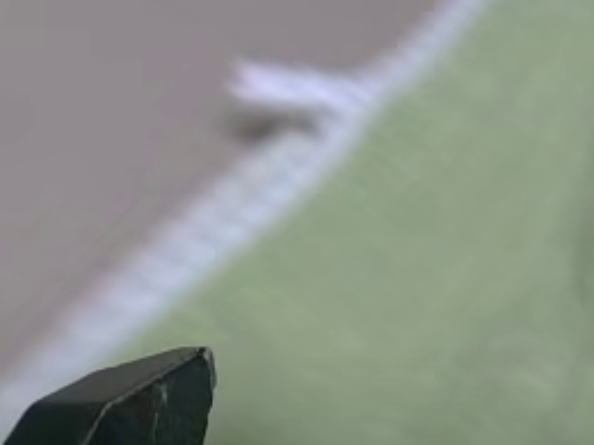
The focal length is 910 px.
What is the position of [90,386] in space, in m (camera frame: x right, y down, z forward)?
(-0.019, 0.016, 0.087)

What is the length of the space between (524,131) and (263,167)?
72mm

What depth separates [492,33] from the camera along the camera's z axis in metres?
0.286

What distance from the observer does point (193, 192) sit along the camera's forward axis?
23.2cm

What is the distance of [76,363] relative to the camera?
19.0 cm

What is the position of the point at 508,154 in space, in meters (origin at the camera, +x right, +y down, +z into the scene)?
(0.057, -0.018, 0.239)

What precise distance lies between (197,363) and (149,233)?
0.395 feet

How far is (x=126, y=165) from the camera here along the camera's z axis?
0.791 feet

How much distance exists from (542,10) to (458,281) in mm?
133

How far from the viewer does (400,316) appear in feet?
0.640

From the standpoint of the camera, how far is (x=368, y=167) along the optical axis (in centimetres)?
23.6

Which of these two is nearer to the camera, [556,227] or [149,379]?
[149,379]

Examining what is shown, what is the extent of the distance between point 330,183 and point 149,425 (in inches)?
5.89

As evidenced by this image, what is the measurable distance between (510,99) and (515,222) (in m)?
0.055

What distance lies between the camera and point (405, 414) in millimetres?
175

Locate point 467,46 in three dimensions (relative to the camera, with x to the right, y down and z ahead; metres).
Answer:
(0.053, -0.055, 0.281)

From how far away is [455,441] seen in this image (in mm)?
169

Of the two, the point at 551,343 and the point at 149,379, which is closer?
the point at 149,379

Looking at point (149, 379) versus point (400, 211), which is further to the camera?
point (400, 211)

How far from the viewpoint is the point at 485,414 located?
174 millimetres

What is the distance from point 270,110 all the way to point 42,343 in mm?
94
